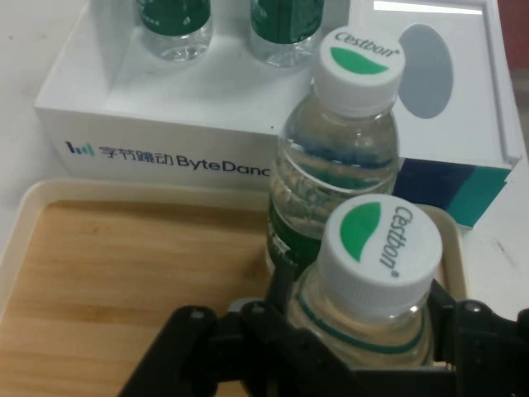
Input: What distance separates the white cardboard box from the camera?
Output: About 41.6 centimeters
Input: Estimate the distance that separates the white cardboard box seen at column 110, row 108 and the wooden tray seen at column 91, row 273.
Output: About 14.7 centimeters
